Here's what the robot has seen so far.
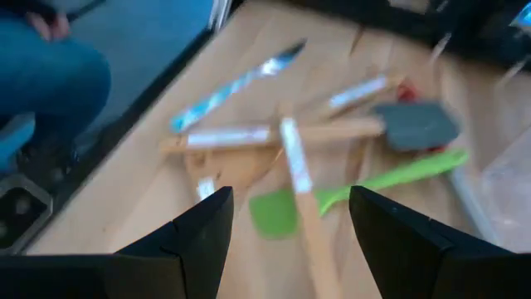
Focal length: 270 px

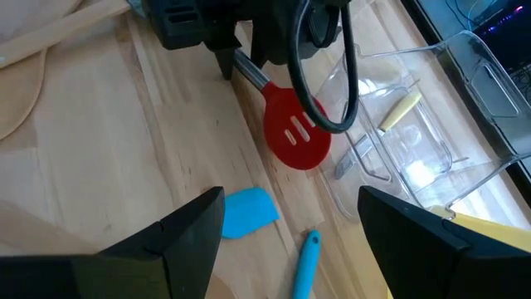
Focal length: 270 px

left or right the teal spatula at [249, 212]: left
